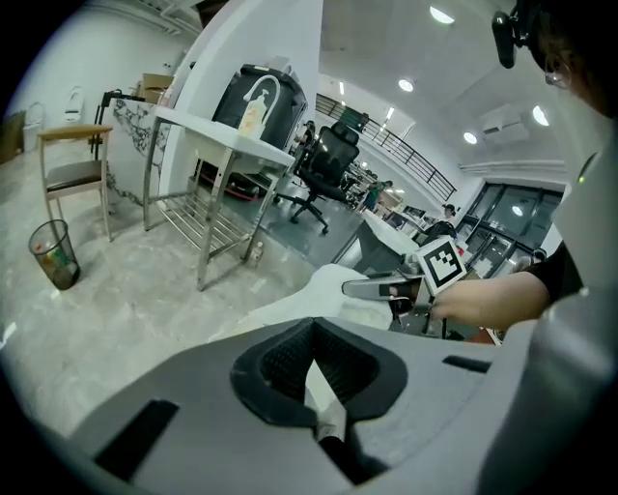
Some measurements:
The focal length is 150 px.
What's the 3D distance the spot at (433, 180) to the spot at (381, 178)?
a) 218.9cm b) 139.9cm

a)

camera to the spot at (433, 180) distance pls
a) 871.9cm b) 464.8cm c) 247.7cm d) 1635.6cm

b)

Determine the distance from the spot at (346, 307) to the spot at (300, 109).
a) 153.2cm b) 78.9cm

a)

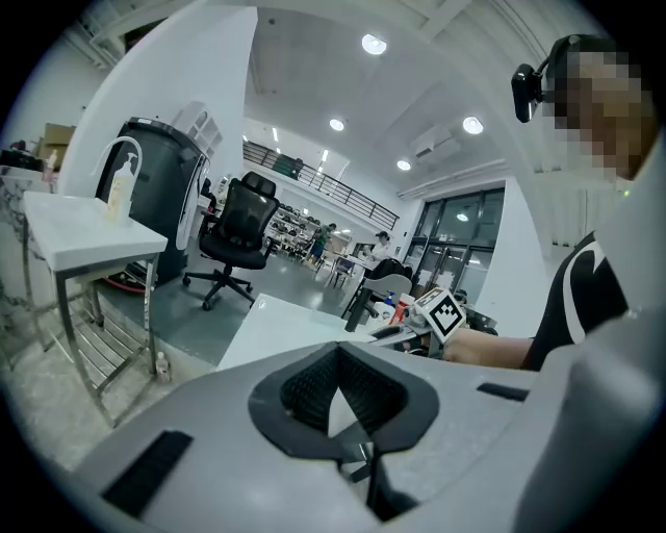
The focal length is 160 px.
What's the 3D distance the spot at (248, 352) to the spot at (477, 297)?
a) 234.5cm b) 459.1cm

b)

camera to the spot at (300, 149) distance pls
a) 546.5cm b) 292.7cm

a)

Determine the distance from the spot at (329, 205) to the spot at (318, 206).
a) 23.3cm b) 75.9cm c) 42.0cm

c)

